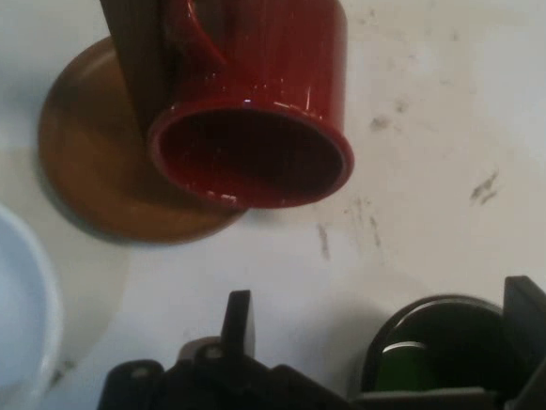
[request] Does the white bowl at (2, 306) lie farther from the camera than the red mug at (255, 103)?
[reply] Yes.
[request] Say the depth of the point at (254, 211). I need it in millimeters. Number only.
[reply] 352
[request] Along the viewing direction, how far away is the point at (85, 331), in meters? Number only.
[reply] 0.317
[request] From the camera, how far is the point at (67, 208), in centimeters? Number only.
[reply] 34.2
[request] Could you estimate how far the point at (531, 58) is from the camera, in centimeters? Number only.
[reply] 41.2
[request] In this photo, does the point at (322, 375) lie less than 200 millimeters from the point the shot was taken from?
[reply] No.
